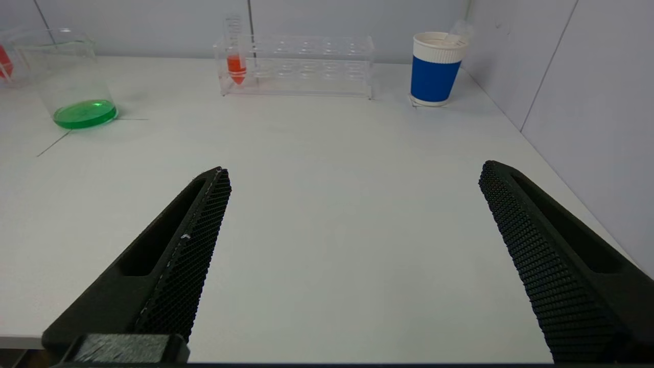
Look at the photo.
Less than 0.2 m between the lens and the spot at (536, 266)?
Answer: yes
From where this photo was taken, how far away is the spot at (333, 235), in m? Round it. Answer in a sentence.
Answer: The distance from the camera to the spot at (333, 235) is 0.29 m.
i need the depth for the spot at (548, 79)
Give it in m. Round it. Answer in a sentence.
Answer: In this image, the depth of the spot at (548, 79) is roughly 0.40 m.
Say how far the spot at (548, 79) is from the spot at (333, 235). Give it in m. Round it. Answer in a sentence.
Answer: The distance from the spot at (548, 79) to the spot at (333, 235) is 0.33 m.
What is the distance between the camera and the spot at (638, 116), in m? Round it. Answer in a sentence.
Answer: Judging by eye, the spot at (638, 116) is 0.28 m from the camera.
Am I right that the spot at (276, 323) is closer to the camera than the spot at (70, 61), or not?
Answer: yes
